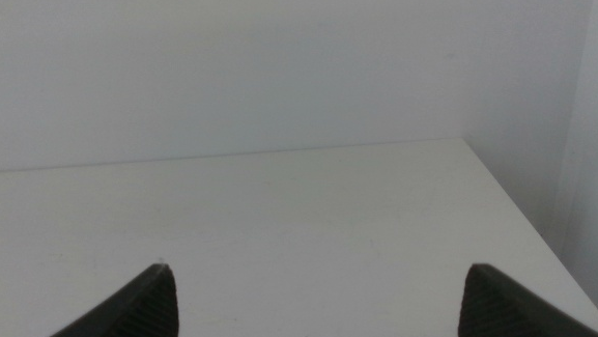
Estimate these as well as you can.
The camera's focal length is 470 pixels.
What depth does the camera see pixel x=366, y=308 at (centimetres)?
37.7 centimetres
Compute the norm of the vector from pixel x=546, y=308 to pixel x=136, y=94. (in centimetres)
60.2 centimetres
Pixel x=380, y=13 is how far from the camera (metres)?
0.572 metres
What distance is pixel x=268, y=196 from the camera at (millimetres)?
549 millimetres
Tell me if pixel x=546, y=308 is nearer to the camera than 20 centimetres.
yes
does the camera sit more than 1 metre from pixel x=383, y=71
no
